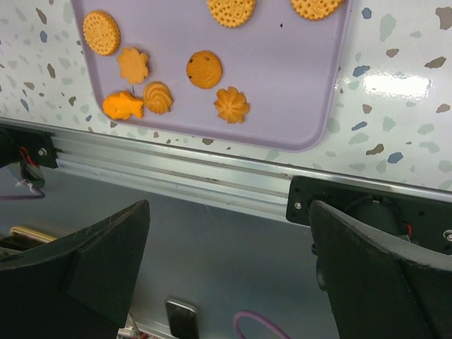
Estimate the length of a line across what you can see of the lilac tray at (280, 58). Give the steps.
Actual span ≈ 13.6 cm
Opposite edges: (211, 17), (211, 138)
Apparent span = 138 − 17 = 121 px
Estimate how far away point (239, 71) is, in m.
0.31
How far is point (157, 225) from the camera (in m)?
0.49
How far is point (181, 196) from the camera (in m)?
0.43
